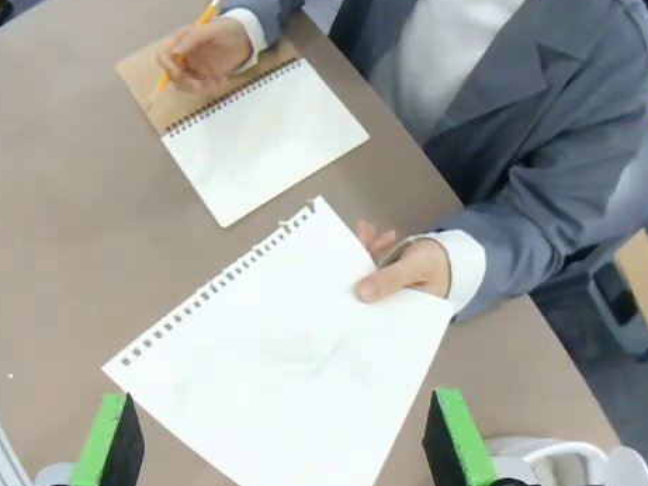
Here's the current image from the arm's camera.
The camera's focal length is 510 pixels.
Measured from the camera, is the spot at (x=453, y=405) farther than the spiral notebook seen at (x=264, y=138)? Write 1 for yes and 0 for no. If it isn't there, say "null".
0
